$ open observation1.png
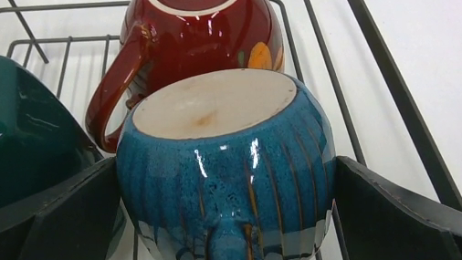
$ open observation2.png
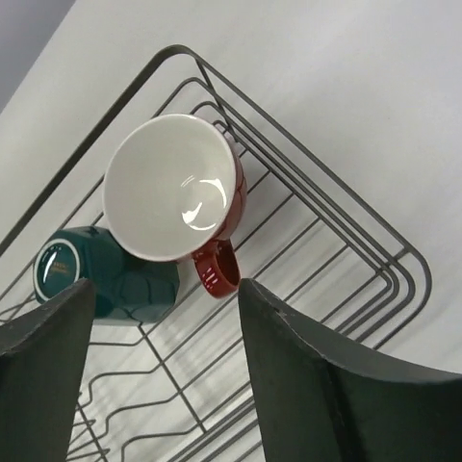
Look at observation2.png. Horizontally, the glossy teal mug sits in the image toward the left.
